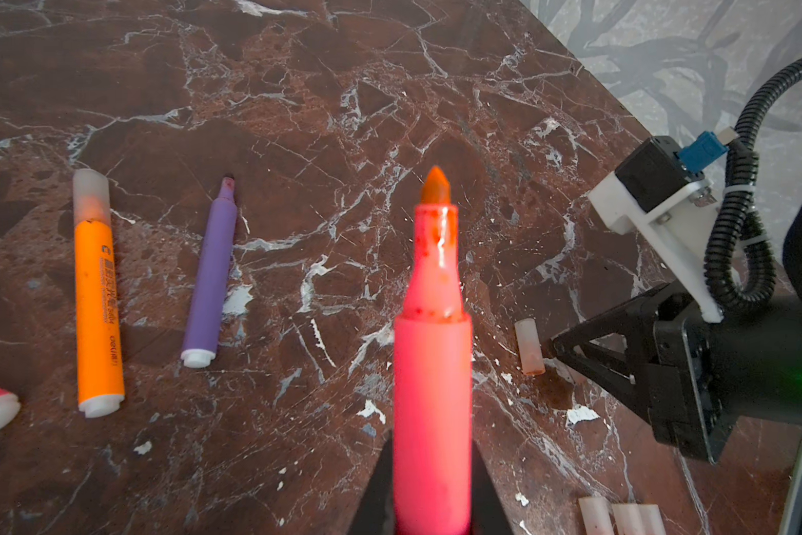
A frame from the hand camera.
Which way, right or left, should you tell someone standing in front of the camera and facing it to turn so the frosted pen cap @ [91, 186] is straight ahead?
Right
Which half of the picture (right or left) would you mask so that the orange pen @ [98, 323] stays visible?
Right
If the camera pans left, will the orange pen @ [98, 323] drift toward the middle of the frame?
Yes
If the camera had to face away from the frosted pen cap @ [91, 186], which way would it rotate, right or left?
Right
